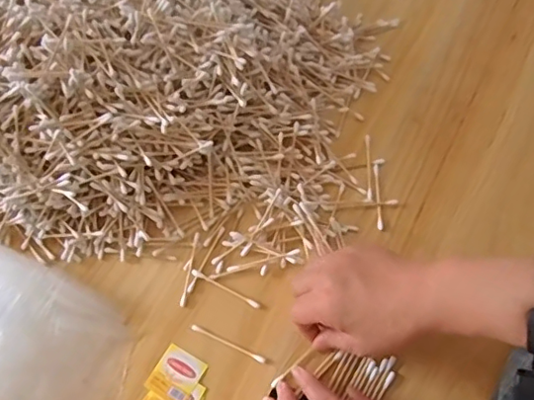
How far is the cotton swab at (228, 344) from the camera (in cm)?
49.4
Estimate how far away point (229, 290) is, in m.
0.513
